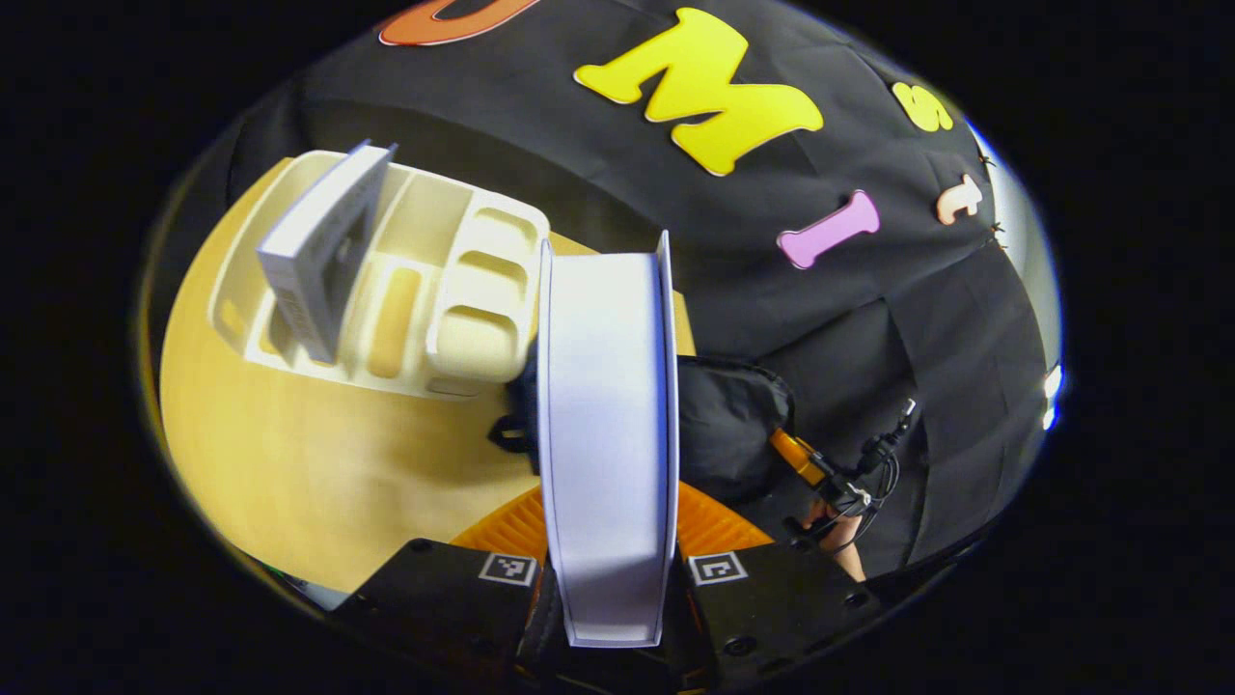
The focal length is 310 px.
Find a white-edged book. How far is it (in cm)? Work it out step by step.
Position in the image: (606, 425)
Edges: (537, 441), (678, 439)
Size in the image = √((678 − 537)² + (441 − 439)²) = 141 px
Physical size ≈ 4.1 cm
Distance from the camera = focal length × physical size / size in the image = 310 × 4.1 / 141 = 9.0 cm
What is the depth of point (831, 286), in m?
0.612
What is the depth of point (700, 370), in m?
0.426
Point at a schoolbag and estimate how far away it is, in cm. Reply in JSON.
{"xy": [733, 425], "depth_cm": 39.4}
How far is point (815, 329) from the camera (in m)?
0.707
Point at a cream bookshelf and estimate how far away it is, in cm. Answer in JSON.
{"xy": [454, 290], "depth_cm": 25.1}
